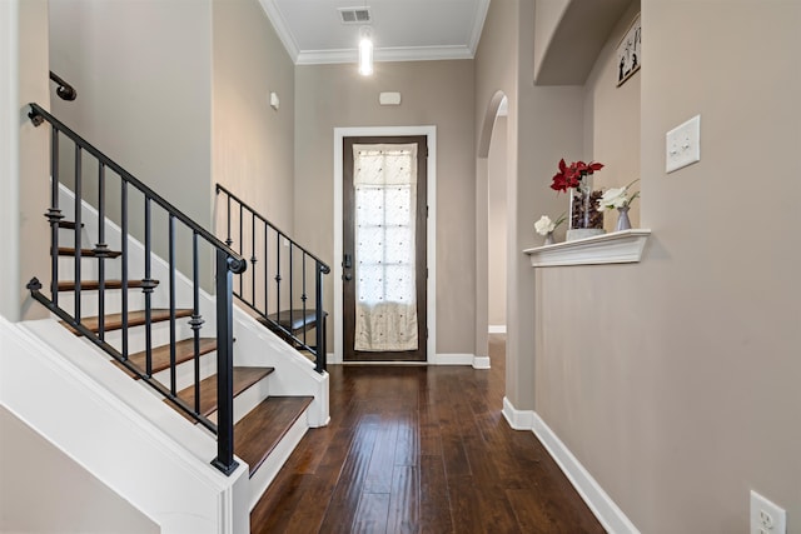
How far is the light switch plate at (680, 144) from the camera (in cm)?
119.3
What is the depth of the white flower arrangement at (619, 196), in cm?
168.8
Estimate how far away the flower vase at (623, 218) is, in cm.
166.9
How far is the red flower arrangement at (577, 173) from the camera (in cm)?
215.2
